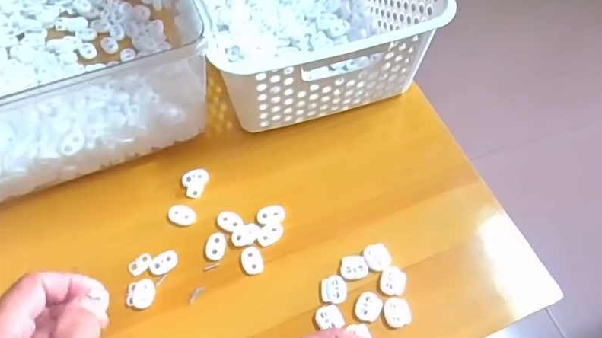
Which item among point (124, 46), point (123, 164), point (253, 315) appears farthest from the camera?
point (124, 46)

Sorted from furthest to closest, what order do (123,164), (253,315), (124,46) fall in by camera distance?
(124,46)
(123,164)
(253,315)

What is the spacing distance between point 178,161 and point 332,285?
0.597ft

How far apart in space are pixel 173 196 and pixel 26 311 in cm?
15.8

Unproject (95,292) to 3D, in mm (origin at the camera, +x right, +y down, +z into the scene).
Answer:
(-139, 84, 337)

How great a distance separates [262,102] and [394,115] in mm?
145

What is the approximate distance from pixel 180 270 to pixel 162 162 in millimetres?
103

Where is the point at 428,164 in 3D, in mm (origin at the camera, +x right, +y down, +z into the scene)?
(125, -4, 477)

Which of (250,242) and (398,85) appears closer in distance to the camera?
(250,242)

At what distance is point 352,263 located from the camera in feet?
1.321

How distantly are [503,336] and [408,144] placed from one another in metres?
0.657

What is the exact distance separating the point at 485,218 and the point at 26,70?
0.465 m

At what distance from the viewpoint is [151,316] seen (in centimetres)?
38.6

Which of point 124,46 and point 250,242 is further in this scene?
point 124,46

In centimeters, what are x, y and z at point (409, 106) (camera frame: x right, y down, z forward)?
(11.0, -6.4, 49.6)

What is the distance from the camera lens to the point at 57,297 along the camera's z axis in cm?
32.4

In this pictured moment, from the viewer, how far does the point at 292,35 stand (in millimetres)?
510

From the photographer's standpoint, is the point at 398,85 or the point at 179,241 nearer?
the point at 179,241

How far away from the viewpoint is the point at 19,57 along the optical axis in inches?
19.77

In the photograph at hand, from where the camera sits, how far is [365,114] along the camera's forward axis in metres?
0.480

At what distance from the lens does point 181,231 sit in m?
0.422

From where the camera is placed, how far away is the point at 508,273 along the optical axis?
42.1cm

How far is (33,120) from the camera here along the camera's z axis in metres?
0.442
